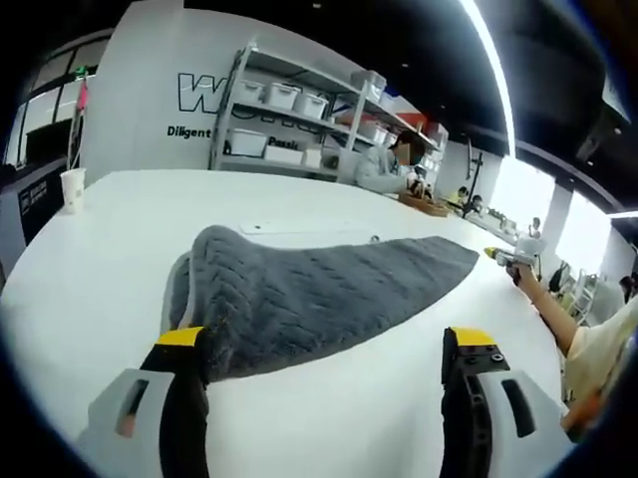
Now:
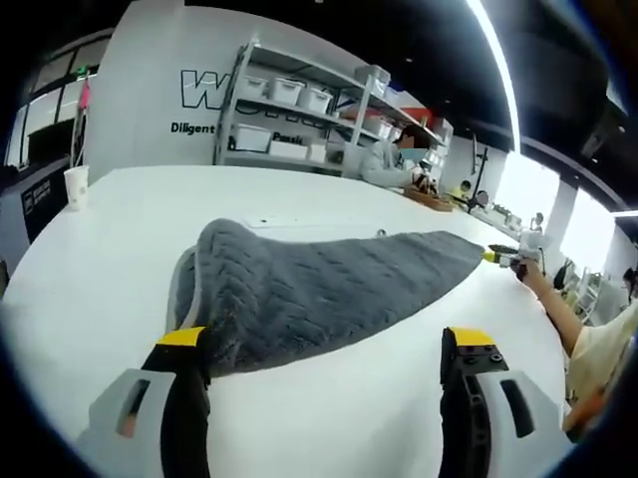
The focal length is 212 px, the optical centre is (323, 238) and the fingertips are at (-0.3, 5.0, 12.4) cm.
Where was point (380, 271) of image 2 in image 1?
[373, 277]
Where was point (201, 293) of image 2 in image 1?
[195, 298]
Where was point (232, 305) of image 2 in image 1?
[226, 311]
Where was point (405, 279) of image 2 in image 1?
[397, 285]
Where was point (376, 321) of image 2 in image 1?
[368, 327]
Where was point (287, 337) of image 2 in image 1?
[280, 343]
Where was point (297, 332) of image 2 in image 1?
[289, 338]
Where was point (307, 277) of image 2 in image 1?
[300, 283]
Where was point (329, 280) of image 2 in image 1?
[322, 286]
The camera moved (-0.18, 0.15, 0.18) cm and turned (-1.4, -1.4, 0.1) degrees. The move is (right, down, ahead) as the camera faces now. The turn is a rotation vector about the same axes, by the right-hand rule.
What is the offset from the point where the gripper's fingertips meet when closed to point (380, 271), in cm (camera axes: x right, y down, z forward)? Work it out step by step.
Match in image 1: (373, 277)
Lens distortion: small
Corrected for the turn = (373, 277) rotated by (1.4, 1.4, -0.1) degrees = (378, 272)
Disparity in x = 378 - 380 = -2 px, too small to triangulate
Depth by eye ≈ 27.6 cm
Right of the camera ≈ 7.7 cm
Down from the camera ≈ 4.4 cm
Offset = (right, down, depth) - fingertips = (7.7, 4.4, 27.6) - (-0.3, 5.0, 12.4) = (8.0, -0.6, 15.2) cm
Between the fingers? no
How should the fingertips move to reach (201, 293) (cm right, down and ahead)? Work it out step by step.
Match in image 1: (195, 298)
Lens distortion: too large to triangulate
Depth by eye ≈ 13.9 cm
Right of the camera ≈ -9.3 cm
Down from the camera ≈ 4.2 cm
Offset = (right, down, depth) - fingertips = (-9.3, 4.2, 13.9) - (-0.3, 5.0, 12.4) = (-9.0, -0.8, 1.5) cm
Between the fingers? no
